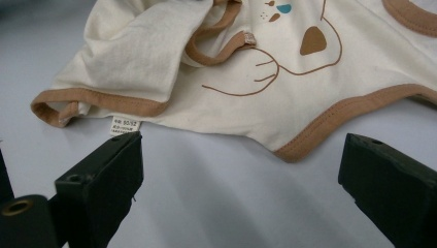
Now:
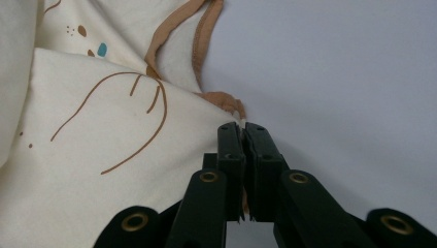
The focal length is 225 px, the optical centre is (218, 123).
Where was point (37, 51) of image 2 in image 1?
out of view
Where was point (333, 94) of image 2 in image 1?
out of view
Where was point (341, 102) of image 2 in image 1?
out of view
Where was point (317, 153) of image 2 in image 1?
out of view
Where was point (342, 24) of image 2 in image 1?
out of view
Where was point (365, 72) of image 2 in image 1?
out of view
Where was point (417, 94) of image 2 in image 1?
out of view
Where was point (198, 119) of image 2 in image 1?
out of view
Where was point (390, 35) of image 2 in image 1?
out of view
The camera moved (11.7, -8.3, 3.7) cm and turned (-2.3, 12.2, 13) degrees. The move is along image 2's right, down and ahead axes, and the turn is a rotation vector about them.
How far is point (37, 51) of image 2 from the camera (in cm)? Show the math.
Match in image 1: out of view, so can't triangulate
Estimated depth ≈ 13.9 cm
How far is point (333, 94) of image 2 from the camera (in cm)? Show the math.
Match in image 1: out of view, so can't triangulate
Estimated depth ≈ 14.3 cm
